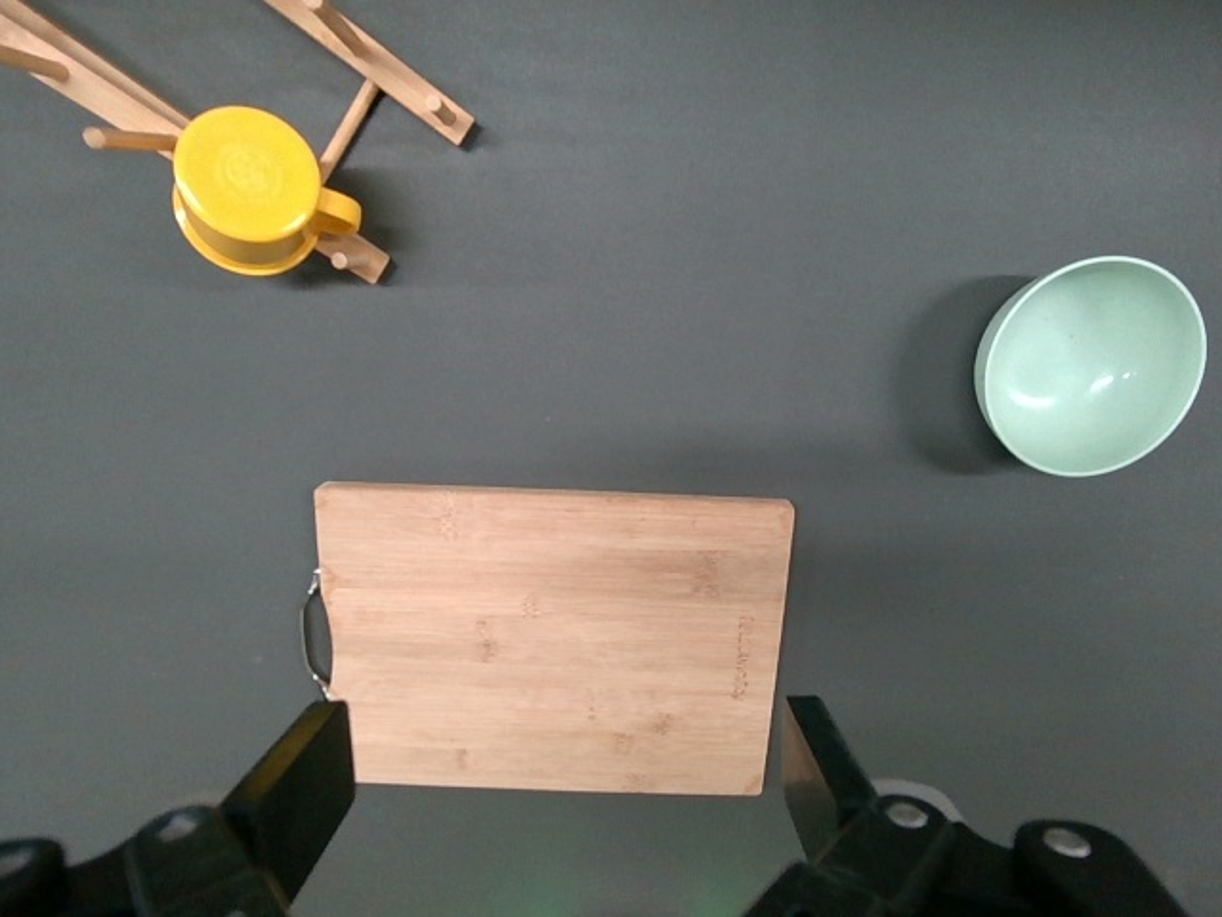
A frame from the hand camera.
Prompt: In this image, is the cutting board narrower than 210 mm?
A) Yes
B) No
Response: B

Prompt: How far is the cutting board from me, looking through this camera?
A) 835 mm
B) 347 mm
C) 538 mm
Response: C

